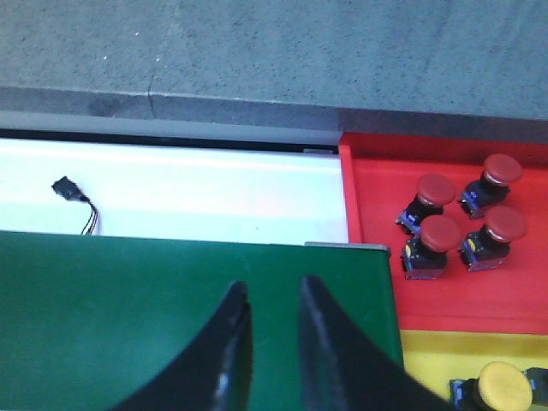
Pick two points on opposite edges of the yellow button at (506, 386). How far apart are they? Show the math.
Physical size ≈ 3.7 cm
Edge pixels: (479, 386), (530, 386)
Apparent size = 530 - 479 = 51 px
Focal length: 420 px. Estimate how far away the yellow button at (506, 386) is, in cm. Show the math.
Depth = focal length * physical size / apparent size = 420 * 3.7 / 51 = 30.5 cm
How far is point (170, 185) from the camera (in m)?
0.49
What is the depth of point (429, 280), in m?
0.43
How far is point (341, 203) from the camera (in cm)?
48.7
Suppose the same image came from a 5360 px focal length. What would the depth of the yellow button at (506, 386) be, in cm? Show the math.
Depth = focal length * physical size / apparent size = 5360 * 3.7 / 51 = 388.9 cm
